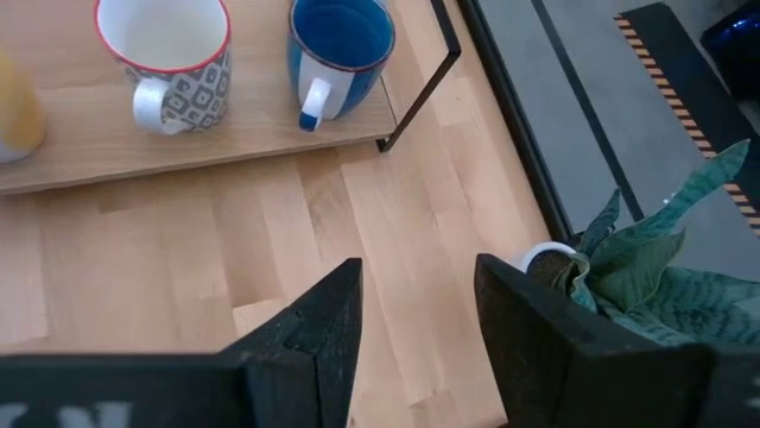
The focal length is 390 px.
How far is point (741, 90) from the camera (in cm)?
225.4
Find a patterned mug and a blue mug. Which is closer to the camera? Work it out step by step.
Patterned mug: at (164, 36), depth: about 26.9 cm
Blue mug: at (341, 41), depth: about 35.1 cm
Comparison: 26.9 < 35.1
Closer to the camera: patterned mug
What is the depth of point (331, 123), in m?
0.393
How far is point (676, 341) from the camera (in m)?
0.272
